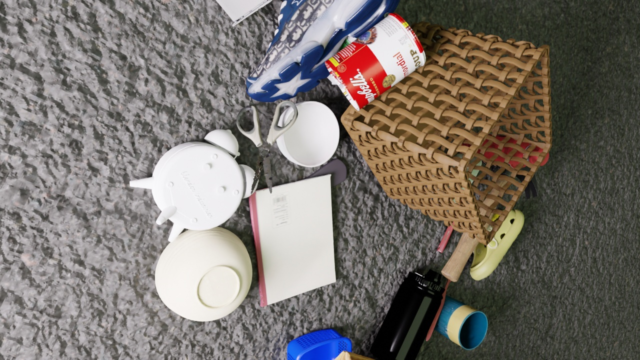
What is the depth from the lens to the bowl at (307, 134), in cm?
74.7
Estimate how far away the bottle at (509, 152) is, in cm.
90.0
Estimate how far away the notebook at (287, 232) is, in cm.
78.9
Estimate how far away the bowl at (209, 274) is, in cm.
69.8
